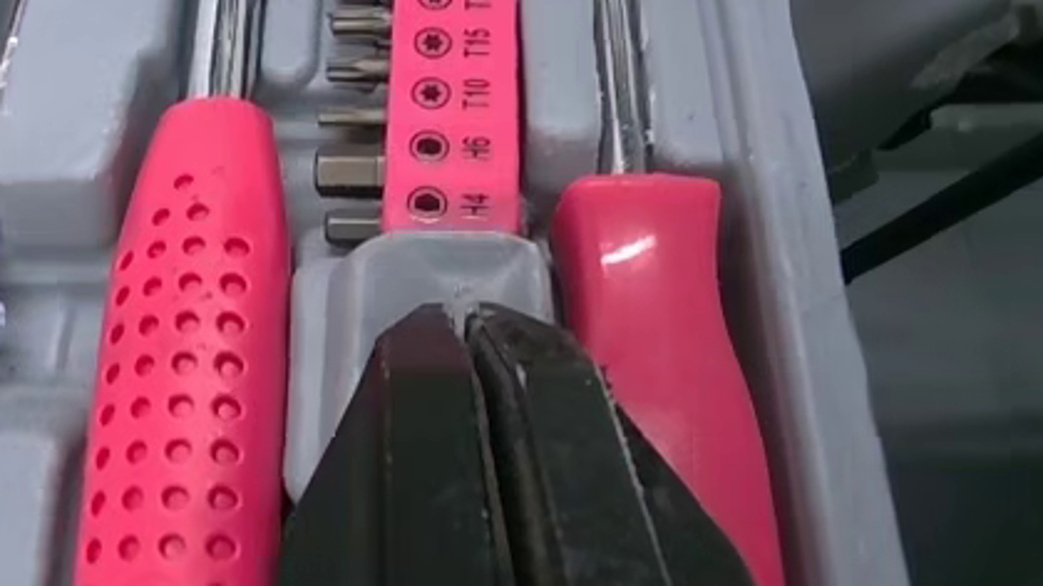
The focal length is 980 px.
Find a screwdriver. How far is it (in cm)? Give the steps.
Pixel: (632, 227)
Opposite edges: (559, 203), (698, 179)
Span in the image = sqrt((698 - 559)^2 + (203 - 179)^2) = 141 px
Actual span: about 1.6 cm
Distance from the camera = focal length * actual span / span in the image = 980 * 1.6 / 141 = 11.1 cm
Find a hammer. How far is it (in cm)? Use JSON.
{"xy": [180, 530], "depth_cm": 9.6}
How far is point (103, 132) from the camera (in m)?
0.121
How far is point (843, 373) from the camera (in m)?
0.108
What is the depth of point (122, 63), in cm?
12.6
